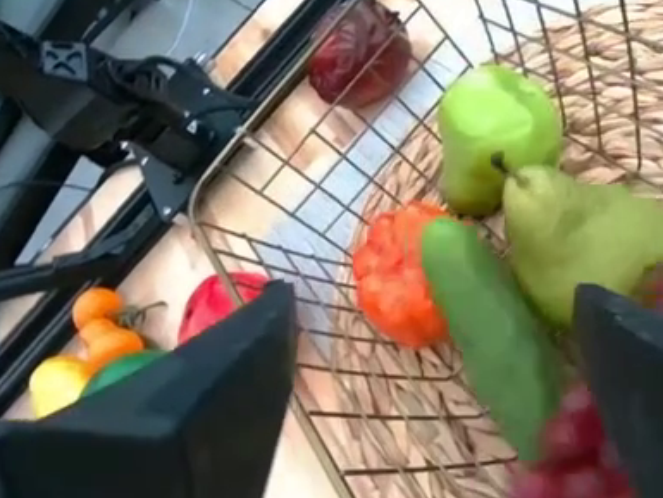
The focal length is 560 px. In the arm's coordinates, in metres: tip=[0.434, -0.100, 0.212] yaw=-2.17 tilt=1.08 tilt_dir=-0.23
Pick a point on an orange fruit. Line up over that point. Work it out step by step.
Orange fruit: pixel (395, 274)
Spot straight below the gripper: (661, 466)
Error right in the picture ≈ -0.099 m
Error up in the picture ≈ 0.097 m
Picture right, in the arm's axes = (cos(yaw), sin(yaw)) = (cos(-2.17), sin(-2.17)) = (-0.564, -0.826)
Picture up, in the arm's axes = (-sin(yaw), cos(yaw)) = (0.826, -0.564)
Move = error right × picture right + error up × picture up = -0.099 × (-0.564, -0.826) + 0.097 × (0.826, -0.564) = (0.136, 0.027) m
New position = tip + move = (0.434, -0.100) + (0.136, 0.027) = (0.570, -0.073) m
Length of the move = √(0.136² + 0.027²) = 0.139 m
Lined up already (within 0.02 m)? 0.139 ≥ 0.02, so no
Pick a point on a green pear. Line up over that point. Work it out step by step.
Green pear: pixel (584, 240)
Spot straight below the gripper: (661, 466)
Error right in the picture ≈ 0.005 m, after correcting for the viewing angle (in raw pixels, the point is left of the landing spot)
Error up in the picture ≈ 0.078 m
Picture right, in the arm's axes = (cos(yaw), sin(yaw)) = (cos(-2.17), sin(-2.17)) = (-0.564, -0.826)
Picture up, in the arm's axes = (-sin(yaw), cos(yaw)) = (0.826, -0.564)
Move = error right × picture right + error up × picture up = 0.005 × (-0.564, -0.826) + 0.078 × (0.826, -0.564) = (0.062, -0.048) m
New position = tip + move = (0.434, -0.100) + (0.062, -0.048) = (0.496, -0.148) m
Length of the move = √(0.062² + (-0.048)²) = 0.078 m
Lined up already (within 0.02 m)? 0.078 ≥ 0.02, so no
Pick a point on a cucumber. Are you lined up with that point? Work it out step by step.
Cucumber: pixel (489, 324)
Spot straight below the gripper: (661, 466)
Error right in the picture ≈ -0.047 m
Error up in the picture ≈ 0.054 m
Picture right, in the arm's axes = (cos(yaw), sin(yaw)) = (cos(-2.17), sin(-2.17)) = (-0.564, -0.826)
Picture up, in the arm's axes = (-sin(yaw), cos(yaw)) = (0.826, -0.564)
Move = error right × picture right + error up × picture up = -0.047 × (-0.564, -0.826) + 0.054 × (0.826, -0.564) = (0.071, 0.008) m
New position = tip + move = (0.434, -0.100) + (0.071, 0.008) = (0.505, -0.092) m
Length of the move = √(0.071² + 0.008²) = 0.071 m
Lined up (within 0.02 m)? 0.071 ≥ 0.02, so no
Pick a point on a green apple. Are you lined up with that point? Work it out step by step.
Green apple: pixel (495, 128)
Spot straight below the gripper: (661, 466)
Error right in the picture ≈ -0.029 m
Error up in the picture ≈ 0.163 m
Picture right, in the arm's axes = (cos(yaw), sin(yaw)) = (cos(-2.17), sin(-2.17)) = (-0.564, -0.826)
Picture up, in the arm's axes = (-sin(yaw), cos(yaw)) = (0.826, -0.564)
Move = error right × picture right + error up × picture up = -0.029 × (-0.564, -0.826) + 0.163 × (0.826, -0.564) = (0.151, -0.068) m
New position = tip + move = (0.434, -0.100) + (0.151, -0.068) = (0.585, -0.168) m
Length of the move = √(0.151² + (-0.068)²) = 0.166 m
Lined up (within 0.02 m)? 0.166 ≥ 0.02, so no
